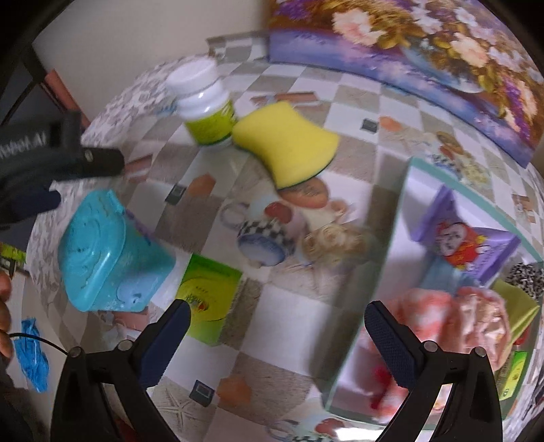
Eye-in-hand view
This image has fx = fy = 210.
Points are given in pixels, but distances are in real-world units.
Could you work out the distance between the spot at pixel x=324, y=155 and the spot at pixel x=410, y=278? ~135 mm.
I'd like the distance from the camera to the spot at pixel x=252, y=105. ~244 mm.
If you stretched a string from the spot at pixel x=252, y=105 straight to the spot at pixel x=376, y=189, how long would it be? ~197 mm.
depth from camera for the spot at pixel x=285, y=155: ~172 mm.
